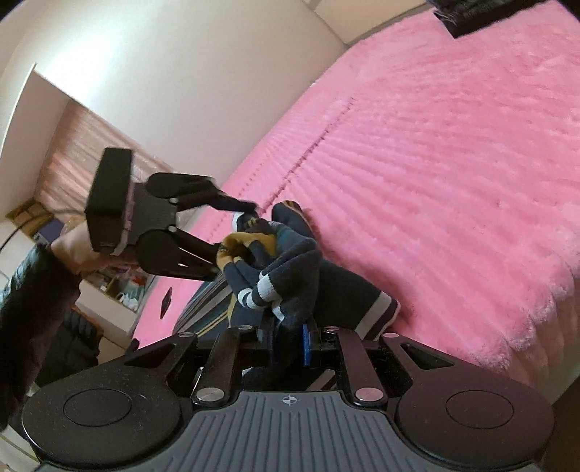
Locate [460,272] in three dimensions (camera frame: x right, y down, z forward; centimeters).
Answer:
(10.0, 1.3, 13.8)

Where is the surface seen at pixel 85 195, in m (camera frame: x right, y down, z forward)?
(-1.991, -0.537, 1.971)

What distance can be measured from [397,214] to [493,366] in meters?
0.146

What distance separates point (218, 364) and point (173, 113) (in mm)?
1502

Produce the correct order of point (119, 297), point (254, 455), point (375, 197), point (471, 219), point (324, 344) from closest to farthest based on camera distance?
point (254, 455) → point (324, 344) → point (471, 219) → point (375, 197) → point (119, 297)

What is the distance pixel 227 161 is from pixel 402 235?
137.7cm

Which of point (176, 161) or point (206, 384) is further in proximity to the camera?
point (176, 161)

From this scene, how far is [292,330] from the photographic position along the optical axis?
113 mm

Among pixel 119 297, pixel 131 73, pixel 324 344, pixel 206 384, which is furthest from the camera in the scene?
pixel 119 297

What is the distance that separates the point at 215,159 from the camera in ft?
4.555

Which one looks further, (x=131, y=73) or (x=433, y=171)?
(x=131, y=73)

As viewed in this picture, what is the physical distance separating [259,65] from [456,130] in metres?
1.289

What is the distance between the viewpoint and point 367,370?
0.067 metres

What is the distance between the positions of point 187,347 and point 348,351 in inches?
2.01

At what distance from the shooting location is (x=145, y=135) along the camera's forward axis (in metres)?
1.244

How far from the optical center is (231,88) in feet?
3.858

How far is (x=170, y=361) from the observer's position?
0.224 feet

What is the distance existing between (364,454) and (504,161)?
198mm

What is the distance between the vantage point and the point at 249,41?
1040mm

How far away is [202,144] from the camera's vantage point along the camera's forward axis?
1.328m

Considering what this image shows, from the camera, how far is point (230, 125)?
129.6cm

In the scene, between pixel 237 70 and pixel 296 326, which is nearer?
pixel 296 326

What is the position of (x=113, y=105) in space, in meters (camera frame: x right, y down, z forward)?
(-1.011, -0.822, 1.102)
